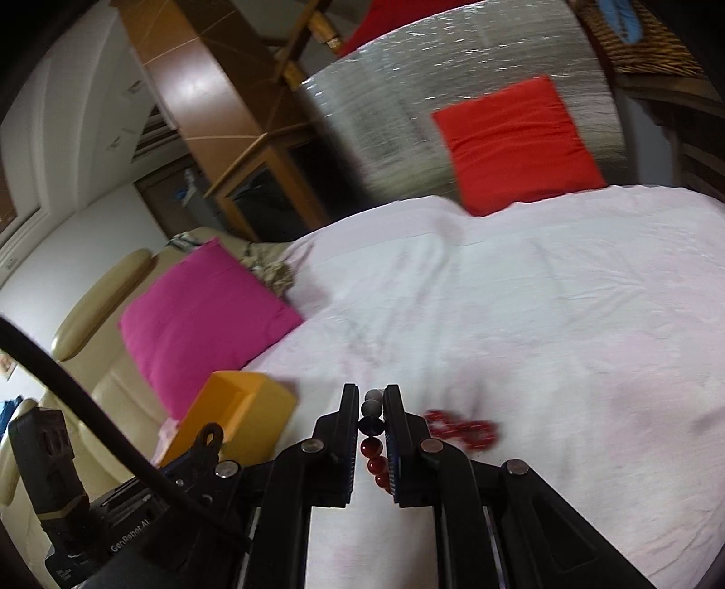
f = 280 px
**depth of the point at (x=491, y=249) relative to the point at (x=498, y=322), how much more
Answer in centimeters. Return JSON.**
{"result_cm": 13.3}

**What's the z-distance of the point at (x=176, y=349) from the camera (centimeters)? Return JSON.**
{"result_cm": 47.1}

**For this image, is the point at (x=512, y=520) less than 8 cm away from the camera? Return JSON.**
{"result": true}

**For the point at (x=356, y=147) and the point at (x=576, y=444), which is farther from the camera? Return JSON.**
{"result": "point at (x=356, y=147)"}

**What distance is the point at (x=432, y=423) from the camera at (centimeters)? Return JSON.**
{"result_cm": 22.6}

